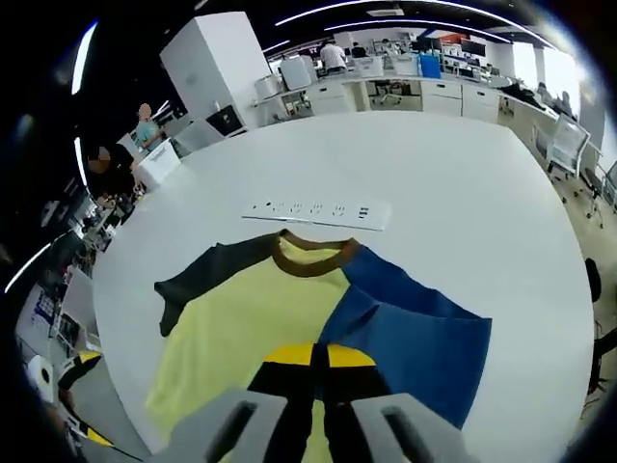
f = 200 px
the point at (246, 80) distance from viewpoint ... 1887 mm.
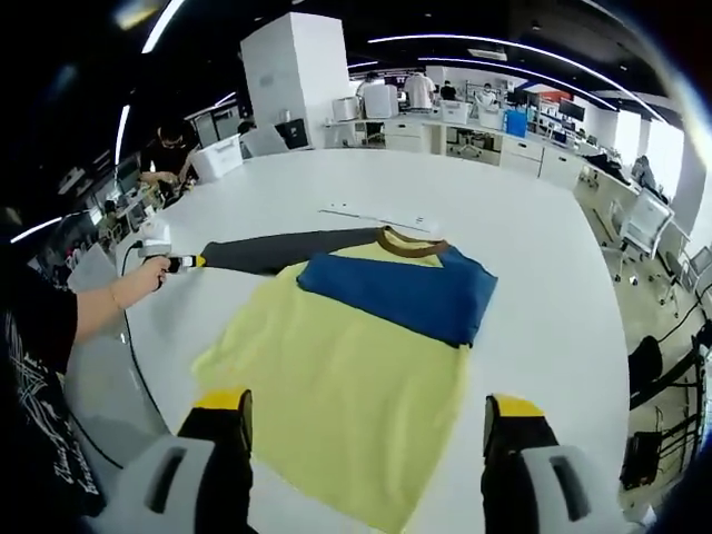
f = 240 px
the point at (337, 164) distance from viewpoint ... 863 mm.
